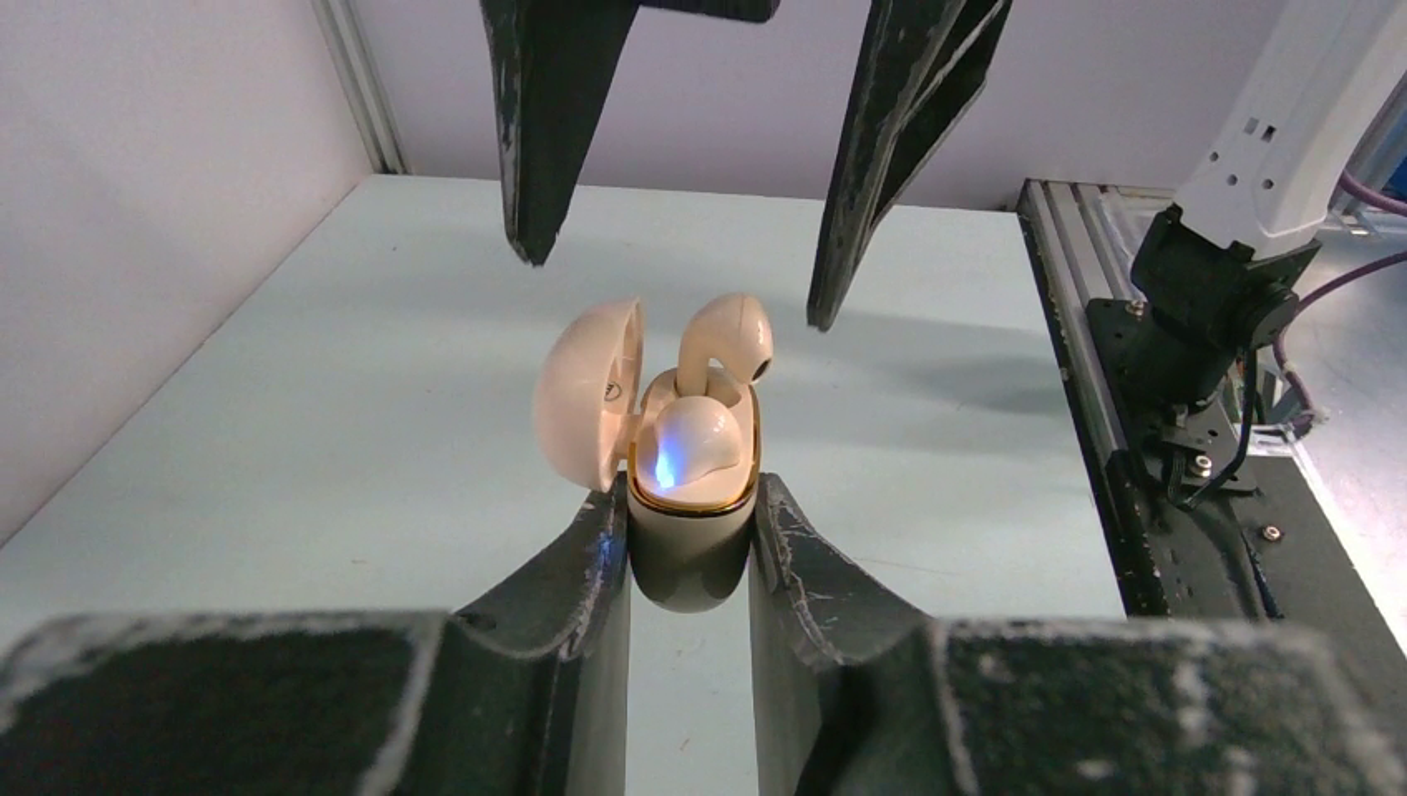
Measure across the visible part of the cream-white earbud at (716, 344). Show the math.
Physical size: about 1.8 cm
Edge pixels: (681, 344), (772, 344)
Size in pixels = 772 - 681 = 91 px
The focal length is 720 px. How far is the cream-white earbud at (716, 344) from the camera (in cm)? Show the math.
Distance from the camera = focal length * physical size / size in pixels = 720 * 1.8 / 91 = 14.2 cm
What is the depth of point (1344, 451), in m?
0.493
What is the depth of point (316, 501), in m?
0.483
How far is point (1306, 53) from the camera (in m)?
0.353
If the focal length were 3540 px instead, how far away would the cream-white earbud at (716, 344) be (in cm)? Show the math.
Distance from the camera = focal length * physical size / size in pixels = 3540 * 1.8 / 91 = 70.0 cm
